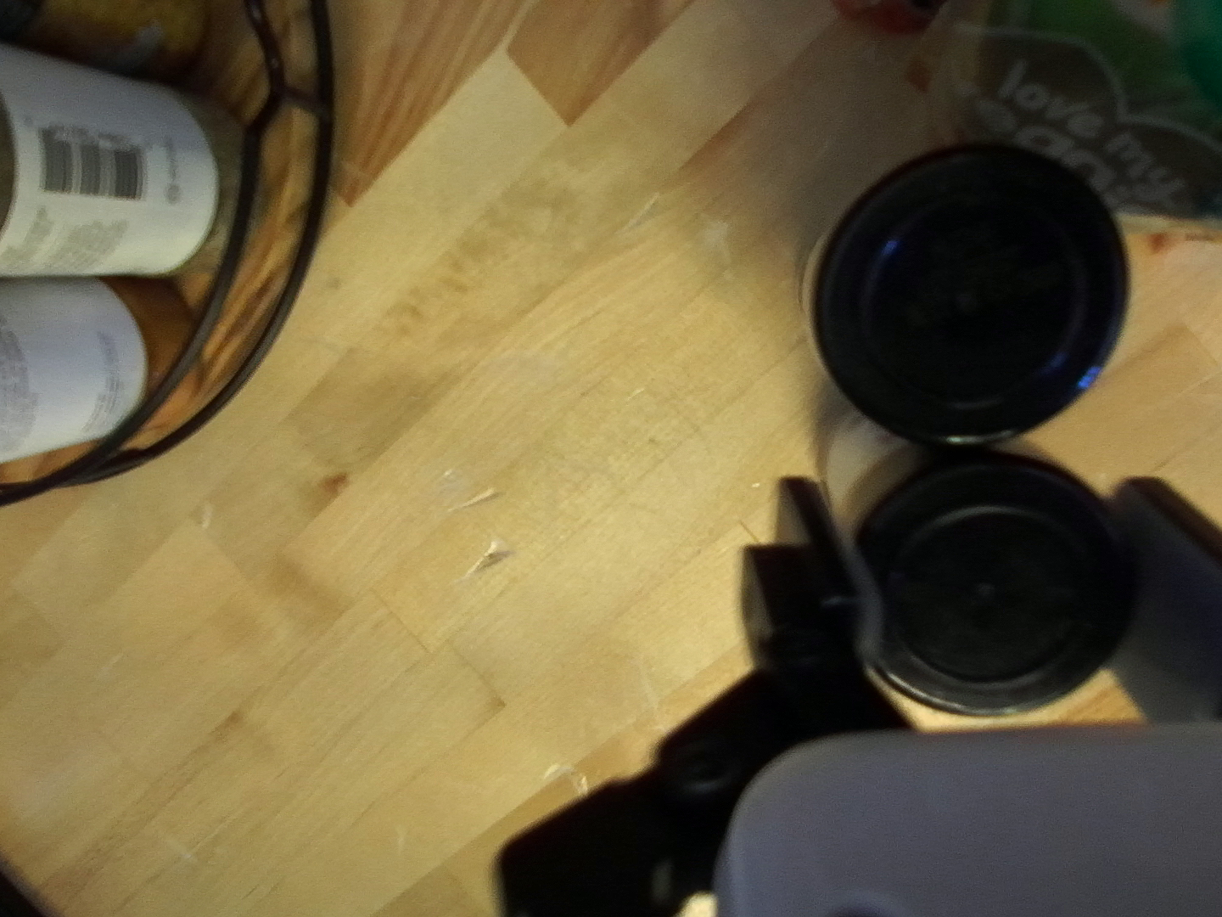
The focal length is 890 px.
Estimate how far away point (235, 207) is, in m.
0.204
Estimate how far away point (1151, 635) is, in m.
0.138
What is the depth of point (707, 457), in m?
0.251
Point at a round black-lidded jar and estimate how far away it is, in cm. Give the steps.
Pixel: (992, 587)
Endpoints: (976, 454), (1022, 710)
Size in the image = sqrt((1022 - 976)^2 + (710 - 454)^2) = 260 px
Real size: about 4.3 cm
Distance from the camera = focal length * real size / size in the image = 890 * 4.3 / 260 = 14.7 cm
